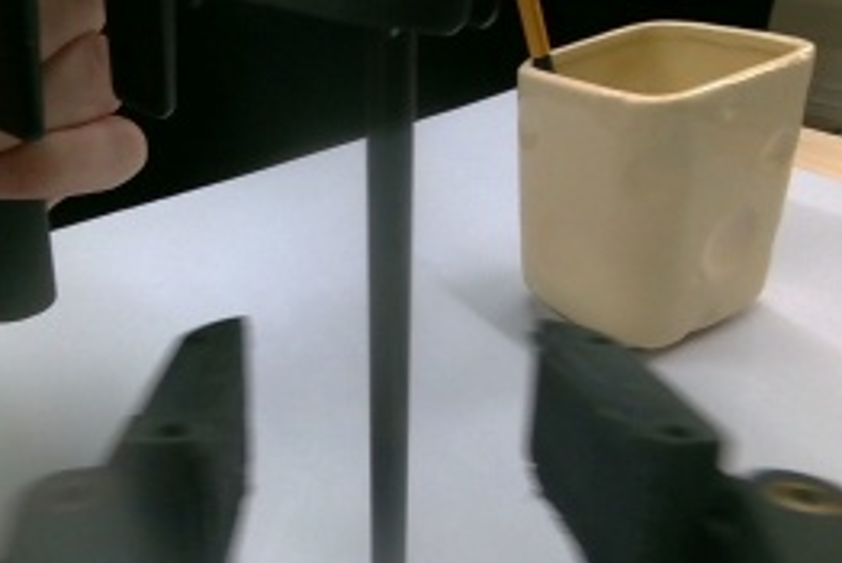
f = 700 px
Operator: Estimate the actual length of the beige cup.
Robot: Roughly 13.5 centimeters.
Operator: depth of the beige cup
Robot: Roughly 22.6 centimeters.
